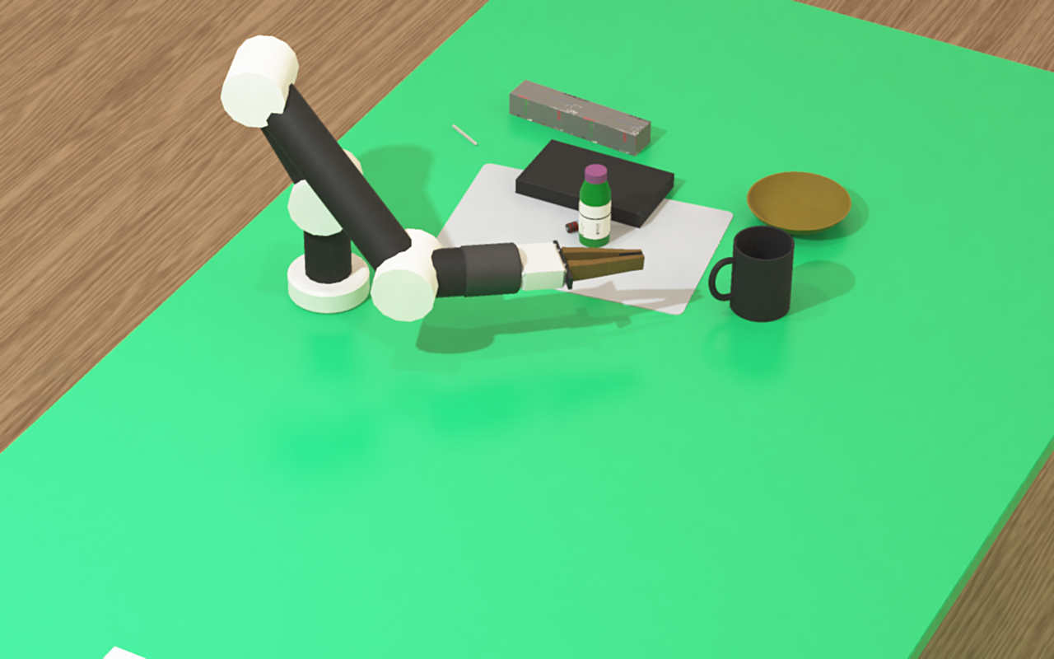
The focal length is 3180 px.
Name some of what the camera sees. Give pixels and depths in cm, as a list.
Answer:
- box (580, 118): 461.9 cm
- mug (758, 273): 423.4 cm

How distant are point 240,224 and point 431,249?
1721mm

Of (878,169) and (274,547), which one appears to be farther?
(878,169)

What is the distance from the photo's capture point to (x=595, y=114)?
462.2 centimetres

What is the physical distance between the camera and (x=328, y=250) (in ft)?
13.940

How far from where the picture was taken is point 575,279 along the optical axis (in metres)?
4.188

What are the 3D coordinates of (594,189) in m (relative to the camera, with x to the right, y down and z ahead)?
(0.093, -0.191, 4.362)

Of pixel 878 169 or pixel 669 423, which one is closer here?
pixel 669 423

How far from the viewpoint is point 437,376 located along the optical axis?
13.709 ft

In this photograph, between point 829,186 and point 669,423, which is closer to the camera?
point 669,423

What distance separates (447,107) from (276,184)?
1.269 meters

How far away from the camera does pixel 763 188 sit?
4501mm

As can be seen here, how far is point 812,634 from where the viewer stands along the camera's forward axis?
12.404ft

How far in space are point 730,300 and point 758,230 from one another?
102 millimetres

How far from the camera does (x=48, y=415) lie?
4103 mm

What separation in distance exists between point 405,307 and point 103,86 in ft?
7.252

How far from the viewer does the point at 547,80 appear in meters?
4.766

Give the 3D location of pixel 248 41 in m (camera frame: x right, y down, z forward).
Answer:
(-0.364, -0.376, 4.155)
